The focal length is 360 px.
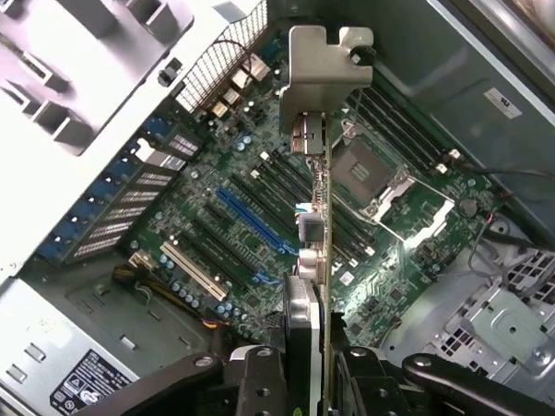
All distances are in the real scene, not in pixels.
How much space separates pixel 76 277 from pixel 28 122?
21.8cm

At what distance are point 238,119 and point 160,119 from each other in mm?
118

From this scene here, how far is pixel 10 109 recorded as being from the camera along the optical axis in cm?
40.7

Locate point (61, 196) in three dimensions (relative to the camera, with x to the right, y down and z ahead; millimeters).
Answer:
(-144, -7, 242)

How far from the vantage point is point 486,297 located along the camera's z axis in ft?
1.058

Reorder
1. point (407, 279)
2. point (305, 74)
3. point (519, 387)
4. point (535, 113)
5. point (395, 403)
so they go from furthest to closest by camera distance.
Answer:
point (407, 279), point (519, 387), point (535, 113), point (305, 74), point (395, 403)

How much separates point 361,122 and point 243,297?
0.751ft

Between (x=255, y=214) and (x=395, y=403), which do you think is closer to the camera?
(x=395, y=403)

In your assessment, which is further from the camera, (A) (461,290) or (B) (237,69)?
(A) (461,290)

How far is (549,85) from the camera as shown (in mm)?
242

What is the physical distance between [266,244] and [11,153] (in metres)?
0.303

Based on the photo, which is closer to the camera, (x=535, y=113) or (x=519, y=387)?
(x=535, y=113)

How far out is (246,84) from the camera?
1.170ft

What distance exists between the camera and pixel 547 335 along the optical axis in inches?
12.69

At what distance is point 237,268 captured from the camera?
1.297ft

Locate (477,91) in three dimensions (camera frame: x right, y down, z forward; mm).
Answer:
(165, -96, 298)

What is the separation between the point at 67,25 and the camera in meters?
0.400

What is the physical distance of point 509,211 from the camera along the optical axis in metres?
0.408

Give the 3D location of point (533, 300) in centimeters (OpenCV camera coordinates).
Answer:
(25.2, 9.1, 34.7)

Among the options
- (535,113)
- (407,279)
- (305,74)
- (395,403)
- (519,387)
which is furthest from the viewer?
(407,279)

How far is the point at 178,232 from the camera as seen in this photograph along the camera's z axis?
0.392 meters

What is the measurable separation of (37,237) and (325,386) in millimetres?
220

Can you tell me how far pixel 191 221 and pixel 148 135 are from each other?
12.7 centimetres
